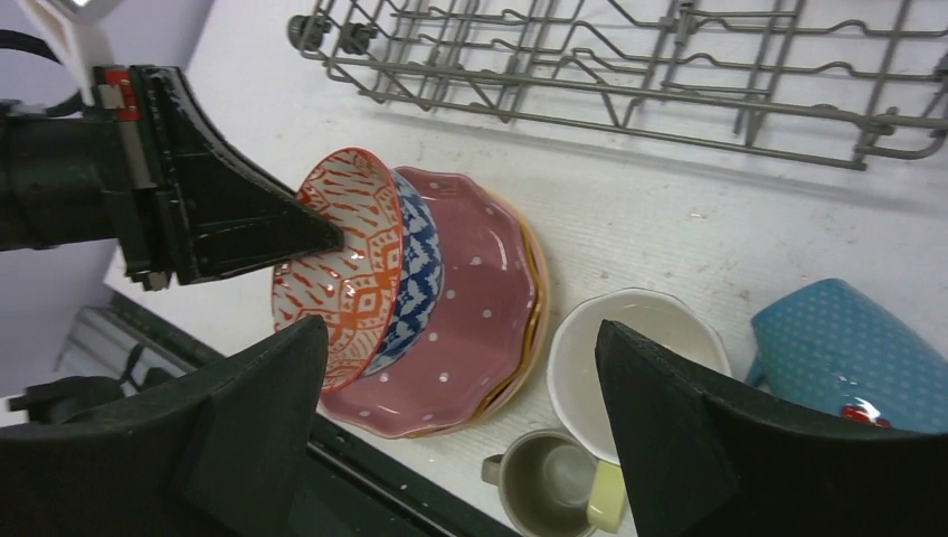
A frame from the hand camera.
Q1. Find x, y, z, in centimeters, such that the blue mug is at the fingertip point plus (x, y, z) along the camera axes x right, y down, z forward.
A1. (17.9, 2.7, 7.6)

